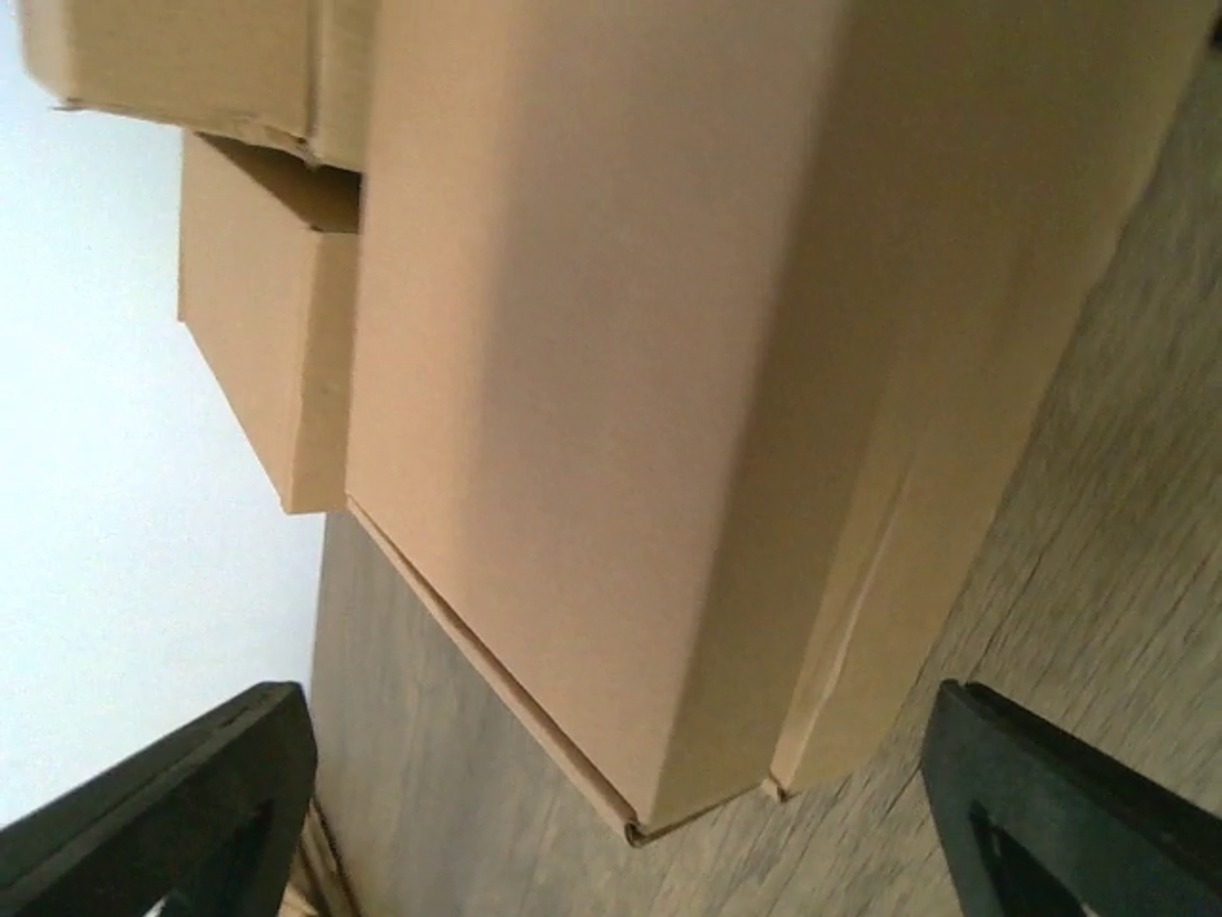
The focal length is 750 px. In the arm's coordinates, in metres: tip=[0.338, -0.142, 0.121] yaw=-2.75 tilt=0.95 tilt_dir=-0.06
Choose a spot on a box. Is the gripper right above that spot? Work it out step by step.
Box: at (270, 220)
Where the gripper would land: (1015, 592)
Gap right in the picture ~ -0.175 m
Gap up in the picture ~ 0.097 m
Picture right, in the arm's axes = (cos(yaw), sin(yaw)) = (cos(-2.75), sin(-2.75)) = (-0.924, -0.382)
Picture up, in the arm's axes = (-sin(yaw), cos(yaw)) = (0.382, -0.924)
Move = gap right * picture right + gap up * picture up = -0.175 * (-0.924, -0.382) + 0.097 * (0.382, -0.924) = (0.199, -0.023) m
Goal = tip + move = (0.338, -0.142) + (0.199, -0.023) = (0.537, -0.165) m
Length of the move = sqrt(0.199**2 + (-0.023)**2) = 0.200 m
Lined up (within 0.02 m)? 0.200 >= 0.02, so no
